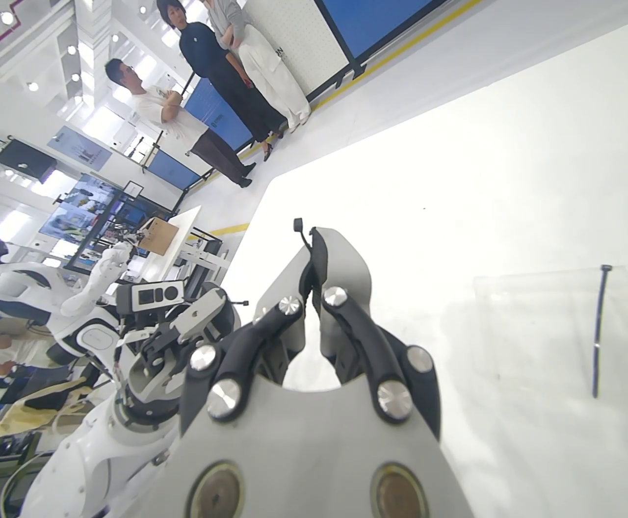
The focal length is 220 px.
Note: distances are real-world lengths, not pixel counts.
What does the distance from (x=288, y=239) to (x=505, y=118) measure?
449 mm

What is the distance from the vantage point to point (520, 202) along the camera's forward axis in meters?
0.257

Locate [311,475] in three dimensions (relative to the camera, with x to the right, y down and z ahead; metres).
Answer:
(-0.004, 0.049, 0.046)

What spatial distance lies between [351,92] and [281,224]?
2118 mm

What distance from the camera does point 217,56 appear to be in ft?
6.630

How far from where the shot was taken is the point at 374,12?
178.2 cm

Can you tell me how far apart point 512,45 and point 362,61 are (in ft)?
4.355

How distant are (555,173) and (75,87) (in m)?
6.153

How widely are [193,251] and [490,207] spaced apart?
2.083 m

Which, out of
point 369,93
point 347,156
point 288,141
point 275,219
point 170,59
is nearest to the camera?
point 347,156

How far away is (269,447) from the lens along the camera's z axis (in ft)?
0.161

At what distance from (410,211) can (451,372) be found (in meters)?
0.220

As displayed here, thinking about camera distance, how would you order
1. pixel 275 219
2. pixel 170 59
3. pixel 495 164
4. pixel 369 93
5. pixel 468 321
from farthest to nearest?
pixel 170 59 > pixel 369 93 > pixel 275 219 > pixel 495 164 > pixel 468 321

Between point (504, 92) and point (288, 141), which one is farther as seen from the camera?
point (288, 141)

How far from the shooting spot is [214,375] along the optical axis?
65 millimetres

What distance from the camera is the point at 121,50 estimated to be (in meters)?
3.463

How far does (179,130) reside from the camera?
2.086 m

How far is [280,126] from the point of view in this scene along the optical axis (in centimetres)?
272.6

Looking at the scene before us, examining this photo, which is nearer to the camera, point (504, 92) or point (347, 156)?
point (504, 92)

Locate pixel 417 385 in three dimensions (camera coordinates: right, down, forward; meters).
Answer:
(0.025, 0.042, 0.063)

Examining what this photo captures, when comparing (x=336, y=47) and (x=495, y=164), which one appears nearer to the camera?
(x=495, y=164)

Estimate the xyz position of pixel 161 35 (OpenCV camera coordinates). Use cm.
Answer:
(-262.2, -321.1, 336.9)

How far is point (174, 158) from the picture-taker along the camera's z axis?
12.274 feet
